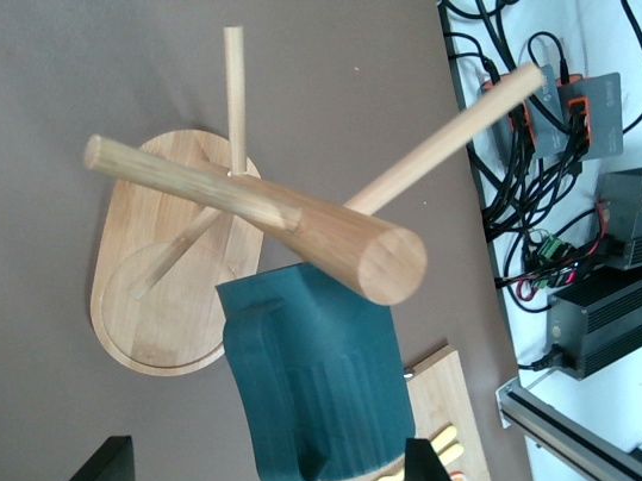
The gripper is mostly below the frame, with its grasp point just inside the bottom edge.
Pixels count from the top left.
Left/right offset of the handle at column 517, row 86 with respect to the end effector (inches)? 3.3 right
